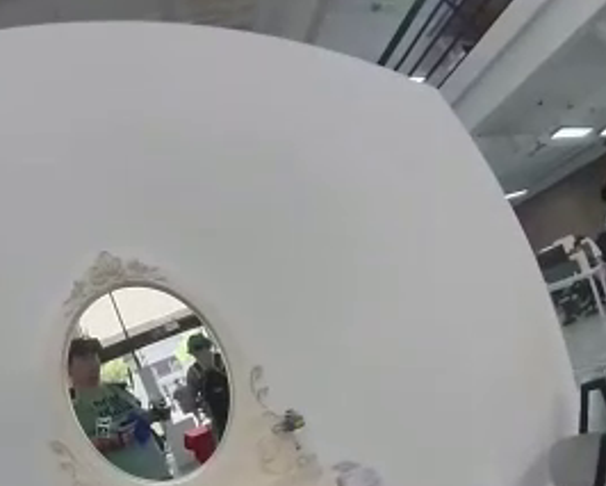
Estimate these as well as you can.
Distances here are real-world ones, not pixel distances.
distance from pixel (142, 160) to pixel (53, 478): 37.9 inches
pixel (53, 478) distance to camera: 21.3 inches
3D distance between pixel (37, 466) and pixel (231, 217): 34.9 inches
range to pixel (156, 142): 42.3 inches
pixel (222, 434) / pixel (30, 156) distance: 40.6 inches
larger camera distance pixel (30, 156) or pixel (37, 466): Pixel (30, 156)
